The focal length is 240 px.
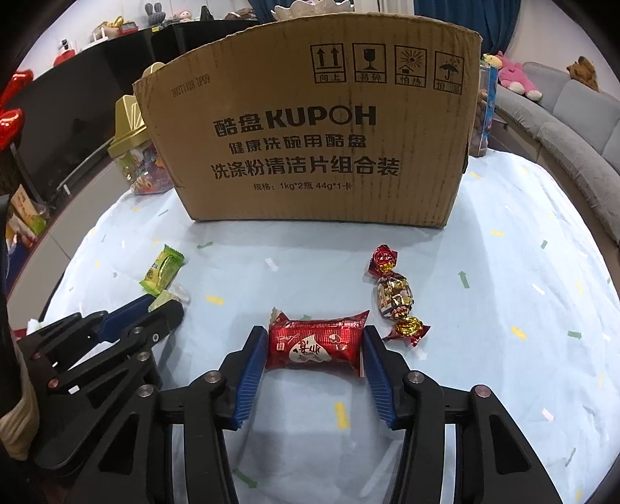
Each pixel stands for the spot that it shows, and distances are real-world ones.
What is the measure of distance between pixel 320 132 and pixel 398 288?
0.102 metres

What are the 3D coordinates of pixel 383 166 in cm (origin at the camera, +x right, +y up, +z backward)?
(4.4, 6.4, -13.9)

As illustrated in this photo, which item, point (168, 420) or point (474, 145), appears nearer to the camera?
point (168, 420)

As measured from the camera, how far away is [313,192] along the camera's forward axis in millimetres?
166

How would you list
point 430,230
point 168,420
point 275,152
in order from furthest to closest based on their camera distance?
point 430,230 > point 275,152 > point 168,420

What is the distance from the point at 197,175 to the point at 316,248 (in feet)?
0.369

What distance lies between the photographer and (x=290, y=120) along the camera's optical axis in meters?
0.123

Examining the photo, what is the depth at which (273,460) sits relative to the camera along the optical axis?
0.295ft

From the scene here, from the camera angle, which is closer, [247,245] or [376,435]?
[376,435]

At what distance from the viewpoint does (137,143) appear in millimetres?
208

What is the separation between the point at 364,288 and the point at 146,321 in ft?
0.448

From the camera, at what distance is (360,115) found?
113 mm

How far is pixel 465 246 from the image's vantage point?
0.519 ft

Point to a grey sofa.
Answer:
(573, 128)

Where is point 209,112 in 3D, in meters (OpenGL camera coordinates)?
(-0.068, 0.100, -0.121)

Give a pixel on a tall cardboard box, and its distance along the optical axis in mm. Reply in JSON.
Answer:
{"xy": [310, 136], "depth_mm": 130}

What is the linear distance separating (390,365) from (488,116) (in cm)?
32.9

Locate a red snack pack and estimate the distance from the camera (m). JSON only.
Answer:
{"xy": [316, 345], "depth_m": 0.111}

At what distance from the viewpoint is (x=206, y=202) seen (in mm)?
189

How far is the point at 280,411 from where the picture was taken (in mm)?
107

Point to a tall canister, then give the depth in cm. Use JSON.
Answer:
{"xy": [484, 113], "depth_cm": 19.8}
